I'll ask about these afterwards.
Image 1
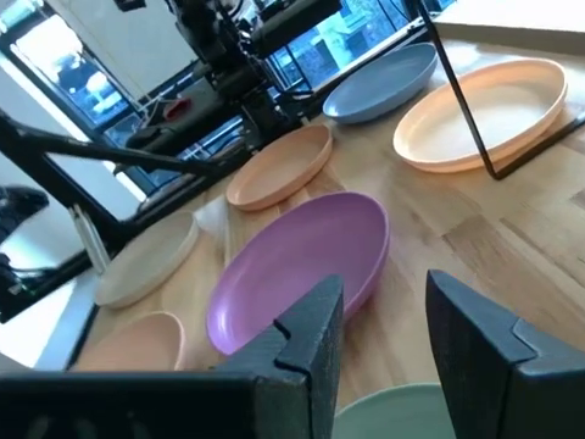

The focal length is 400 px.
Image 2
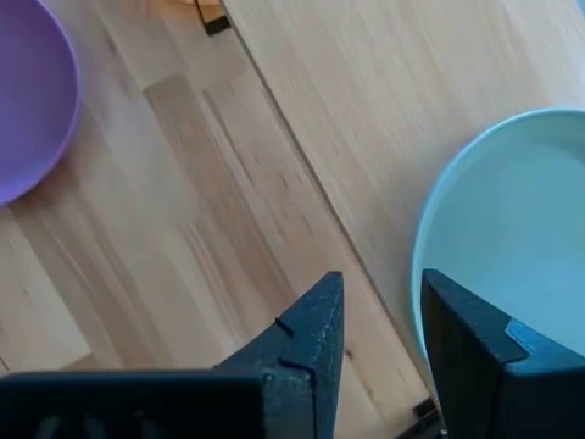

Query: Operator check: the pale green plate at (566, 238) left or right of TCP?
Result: From what I can see, right.
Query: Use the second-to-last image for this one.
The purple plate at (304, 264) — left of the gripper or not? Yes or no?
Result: Yes
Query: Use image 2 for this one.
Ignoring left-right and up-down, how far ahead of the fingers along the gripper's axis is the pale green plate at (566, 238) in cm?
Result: 11.7 centimeters forward.
